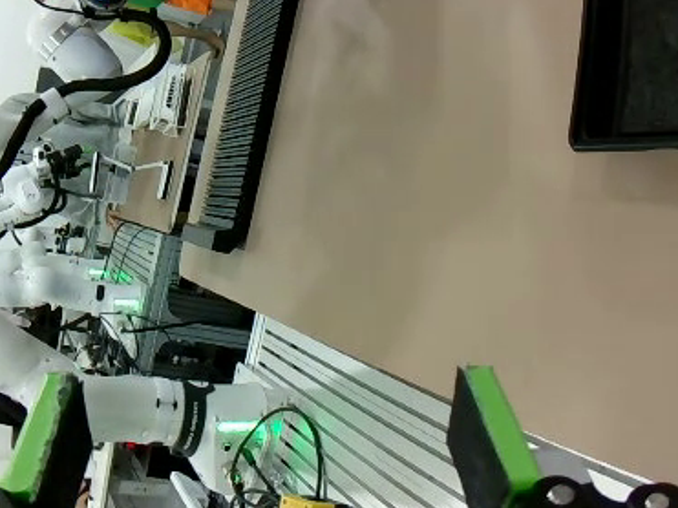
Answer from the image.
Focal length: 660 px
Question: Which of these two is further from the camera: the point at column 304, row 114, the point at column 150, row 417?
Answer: point at column 150, row 417

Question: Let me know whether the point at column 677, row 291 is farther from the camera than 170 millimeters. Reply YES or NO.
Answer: YES

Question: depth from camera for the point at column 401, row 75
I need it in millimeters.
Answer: 651

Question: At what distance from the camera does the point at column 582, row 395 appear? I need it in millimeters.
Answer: 392

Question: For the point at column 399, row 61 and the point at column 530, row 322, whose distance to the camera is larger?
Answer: point at column 399, row 61

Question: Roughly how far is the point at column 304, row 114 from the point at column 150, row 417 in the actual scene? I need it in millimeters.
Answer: 533

